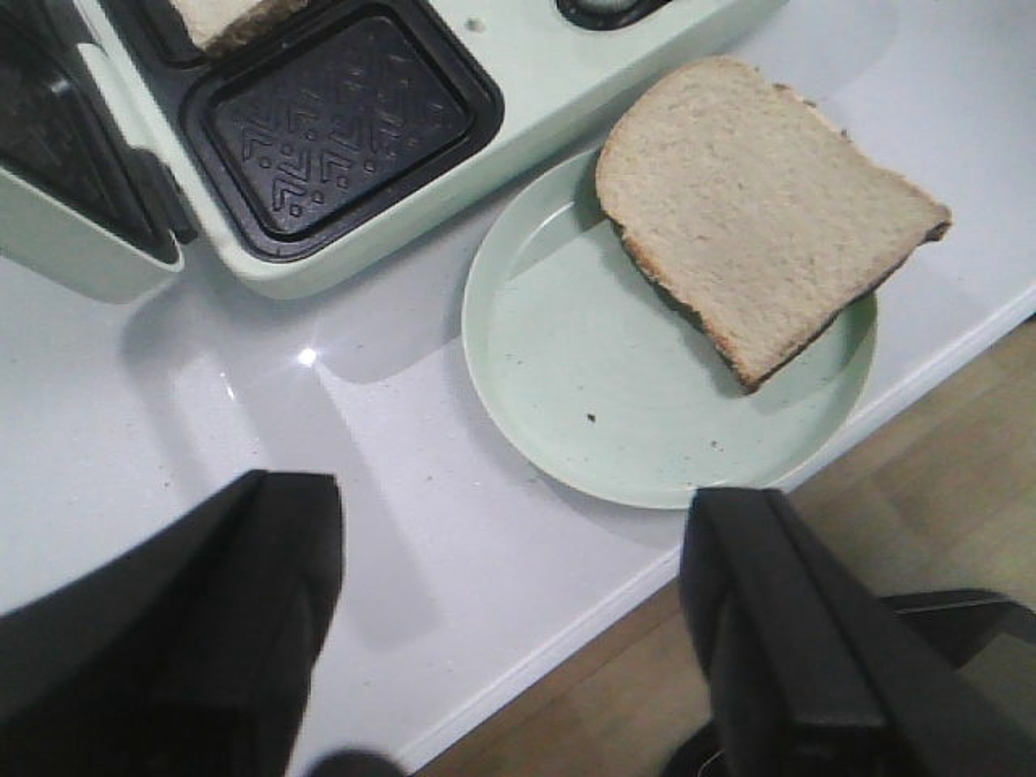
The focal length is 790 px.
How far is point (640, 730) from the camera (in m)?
0.975
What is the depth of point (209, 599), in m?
0.086
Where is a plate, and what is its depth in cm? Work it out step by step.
Location: (599, 381)
Edge pixels: (474, 262), (822, 442)
Span in pixels = sqrt((822 - 474)**2 + (442 - 262)**2) = 392 px
True span ~ 17.5 cm
Distance = focal length * true span / span in pixels = 790 * 17.5 / 392 = 35.3 cm
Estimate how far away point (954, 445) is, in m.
1.123
